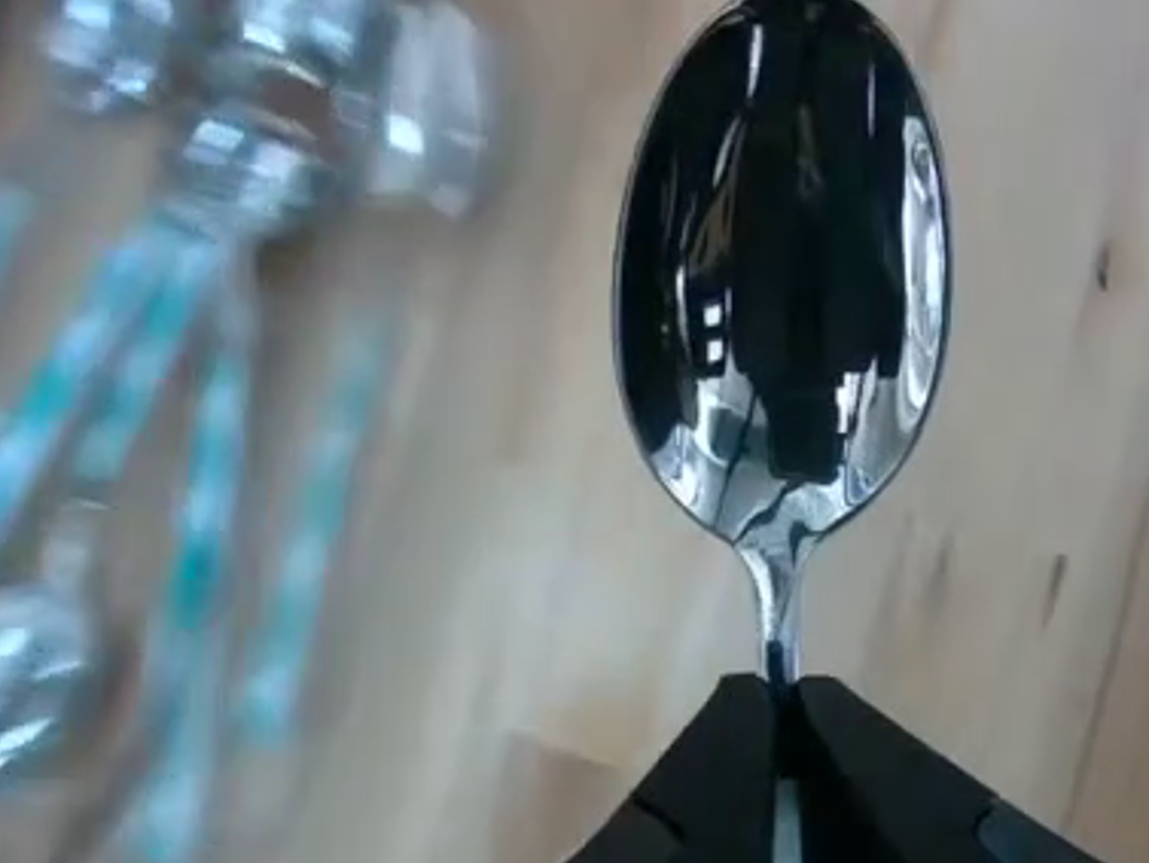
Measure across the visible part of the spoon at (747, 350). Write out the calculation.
Actual size ≈ 3.3 cm
Endpoints: (620, 350), (943, 350)
Size in pixels = 943 − 620 = 323 px
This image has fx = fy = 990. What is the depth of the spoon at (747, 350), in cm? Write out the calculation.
Distance = focal length × actual size ÷ size in pixels = 990 × 3.3 ÷ 323 = 10.1 cm
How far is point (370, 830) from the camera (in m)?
0.232
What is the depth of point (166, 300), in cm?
23.4
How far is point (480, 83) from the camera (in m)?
0.241
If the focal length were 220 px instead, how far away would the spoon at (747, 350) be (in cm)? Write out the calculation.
Distance = focal length × actual size ÷ size in pixels = 220 × 3.3 ÷ 323 = 2.2 cm
